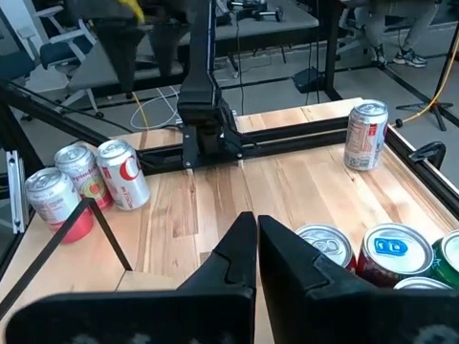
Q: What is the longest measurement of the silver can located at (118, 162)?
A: At full length, the silver can located at (118, 162) measures close to 13.0 centimetres.
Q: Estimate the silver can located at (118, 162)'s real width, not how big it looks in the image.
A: The physical width of the silver can located at (118, 162) comes out to 6.4 centimetres.
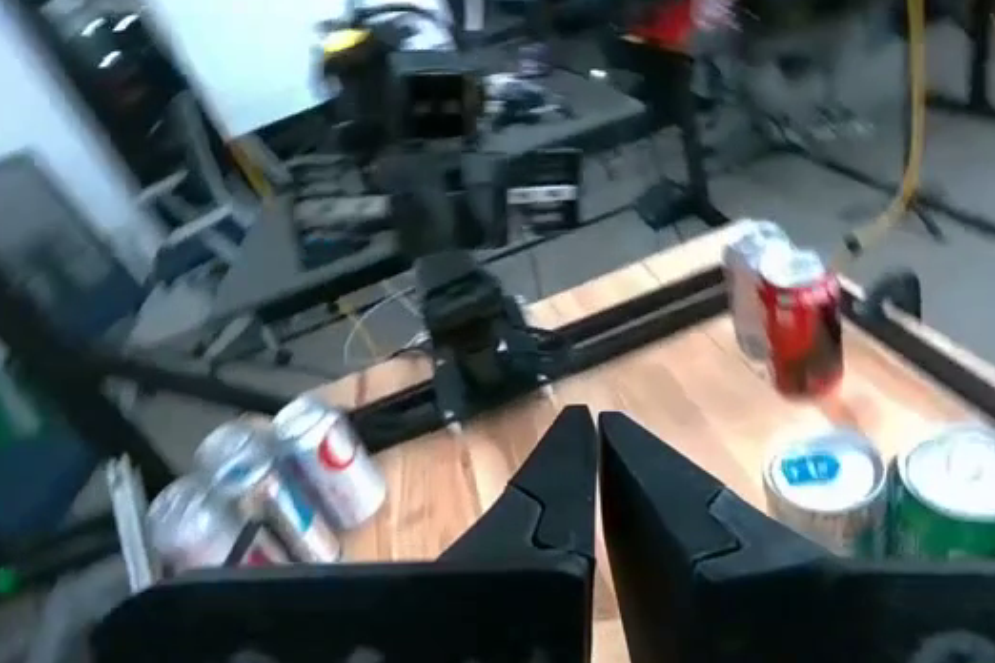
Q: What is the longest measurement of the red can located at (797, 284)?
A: At full length, the red can located at (797, 284) measures close to 12.7 centimetres.
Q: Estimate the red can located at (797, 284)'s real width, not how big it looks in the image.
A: The physical width of the red can located at (797, 284) comes out to 5.8 centimetres.
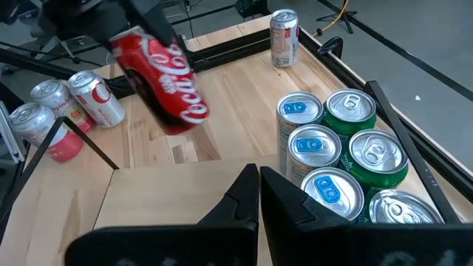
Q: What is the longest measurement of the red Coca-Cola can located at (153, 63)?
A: At full length, the red Coca-Cola can located at (153, 63) measures close to 11.6 centimetres.
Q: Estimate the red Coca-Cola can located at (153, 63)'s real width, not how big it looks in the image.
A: The physical width of the red Coca-Cola can located at (153, 63) comes out to 6.3 centimetres.
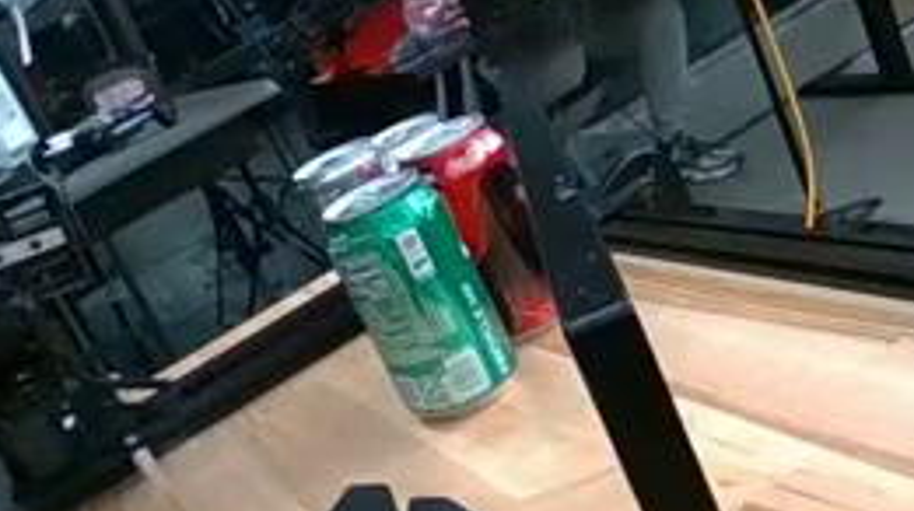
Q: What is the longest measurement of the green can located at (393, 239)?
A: At full length, the green can located at (393, 239) measures close to 12.9 centimetres.
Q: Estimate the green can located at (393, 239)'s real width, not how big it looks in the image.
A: The physical width of the green can located at (393, 239) comes out to 6.3 centimetres.
